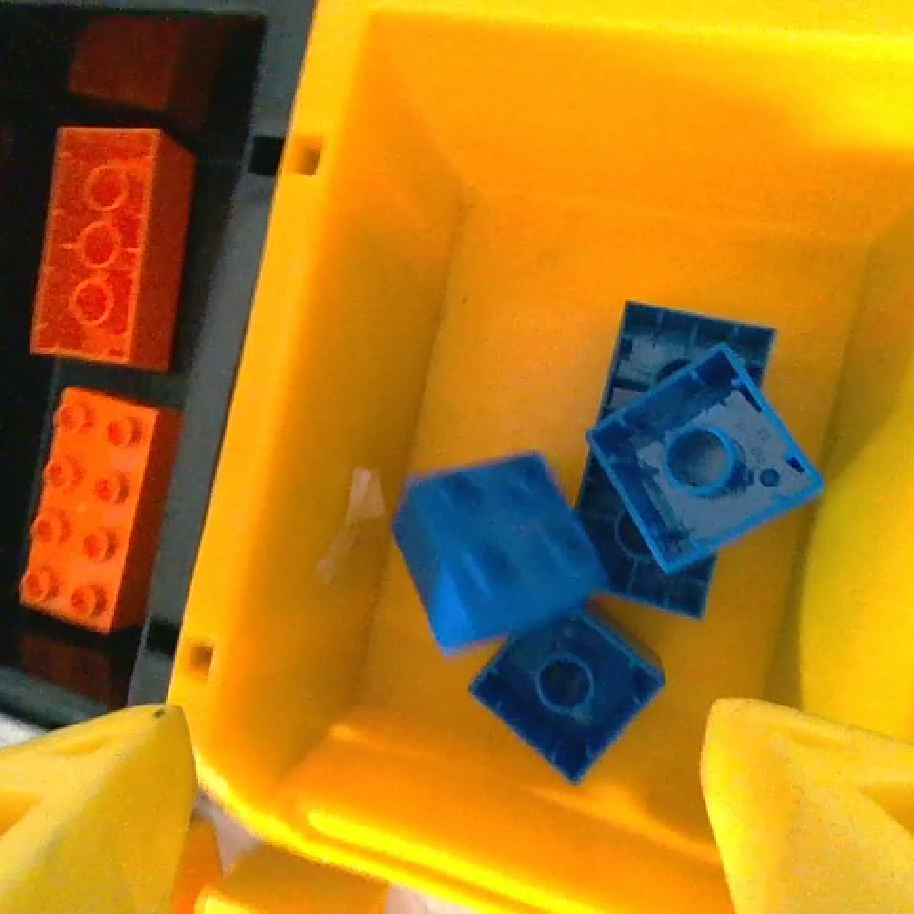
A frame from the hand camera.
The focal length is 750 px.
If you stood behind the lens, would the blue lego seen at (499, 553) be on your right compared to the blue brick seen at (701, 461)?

no

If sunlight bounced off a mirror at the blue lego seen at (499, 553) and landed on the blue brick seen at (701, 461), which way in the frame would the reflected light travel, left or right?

right

